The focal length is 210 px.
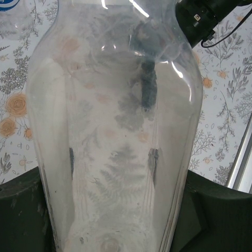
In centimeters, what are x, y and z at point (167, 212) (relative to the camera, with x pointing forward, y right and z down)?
(9.8, 2.0, 4.1)

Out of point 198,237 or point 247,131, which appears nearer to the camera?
point 198,237

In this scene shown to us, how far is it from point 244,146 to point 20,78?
1.376 feet

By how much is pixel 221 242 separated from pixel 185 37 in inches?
10.89

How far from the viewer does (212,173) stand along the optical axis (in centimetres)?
36.6

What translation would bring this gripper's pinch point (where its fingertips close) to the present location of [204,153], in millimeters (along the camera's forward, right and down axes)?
(223, 149, 28)

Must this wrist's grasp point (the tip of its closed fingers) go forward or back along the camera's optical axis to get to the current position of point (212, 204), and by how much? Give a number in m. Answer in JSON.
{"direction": "back", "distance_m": 0.094}

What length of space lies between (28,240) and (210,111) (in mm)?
378

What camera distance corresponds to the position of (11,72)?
0.34 metres

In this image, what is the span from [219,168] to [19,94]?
0.37 meters

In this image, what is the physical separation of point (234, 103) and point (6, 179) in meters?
0.42

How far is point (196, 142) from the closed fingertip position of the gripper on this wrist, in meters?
0.26

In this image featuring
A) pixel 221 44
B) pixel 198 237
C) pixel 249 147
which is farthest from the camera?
pixel 221 44

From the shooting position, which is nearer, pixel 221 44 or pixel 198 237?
pixel 198 237

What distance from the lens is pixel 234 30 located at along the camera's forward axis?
42.9 cm

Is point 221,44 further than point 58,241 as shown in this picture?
Yes

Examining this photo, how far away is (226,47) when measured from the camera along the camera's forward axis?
0.43 metres

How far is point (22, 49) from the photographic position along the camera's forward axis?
1.171 feet

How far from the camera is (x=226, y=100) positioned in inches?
15.77

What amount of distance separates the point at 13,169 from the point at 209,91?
1.220 feet

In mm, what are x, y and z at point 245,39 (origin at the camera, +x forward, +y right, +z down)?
(437, 243, -177)

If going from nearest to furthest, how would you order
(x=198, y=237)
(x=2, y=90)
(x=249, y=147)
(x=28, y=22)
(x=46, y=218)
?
(x=198, y=237) → (x=46, y=218) → (x=2, y=90) → (x=28, y=22) → (x=249, y=147)

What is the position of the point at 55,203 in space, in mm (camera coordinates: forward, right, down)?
(99, -35, 38)

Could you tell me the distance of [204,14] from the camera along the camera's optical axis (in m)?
0.26

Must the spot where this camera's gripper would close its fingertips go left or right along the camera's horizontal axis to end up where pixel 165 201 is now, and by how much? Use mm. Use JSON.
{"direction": "right", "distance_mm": 30}

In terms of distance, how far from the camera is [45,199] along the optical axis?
0.280 ft

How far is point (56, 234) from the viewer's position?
100 millimetres
